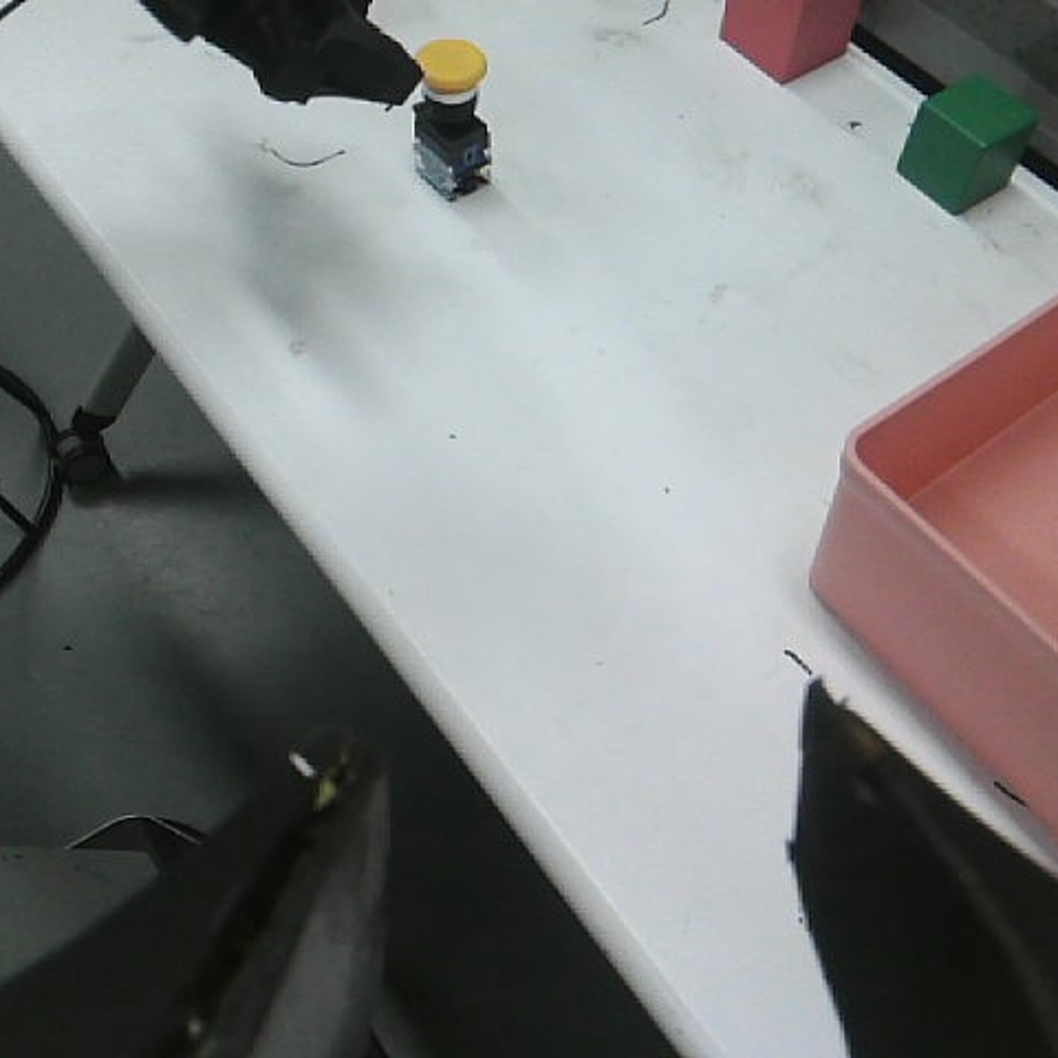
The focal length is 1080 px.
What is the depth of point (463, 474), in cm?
50.8
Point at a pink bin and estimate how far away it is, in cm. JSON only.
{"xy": [1048, 545], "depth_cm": 50.1}
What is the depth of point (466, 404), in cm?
53.1
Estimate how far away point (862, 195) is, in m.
0.631
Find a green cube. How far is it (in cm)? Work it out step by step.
Position in the image: (970, 133)
Endpoints: (915, 119), (1013, 168)
Size in pixels = sqrt((1013 - 915)**2 + (168 - 119)**2) = 110 px
Actual size ~ 6.3 cm
Distance = focal length * actual size / size in pixels = 1080 * 6.3 / 110 = 61.9 cm
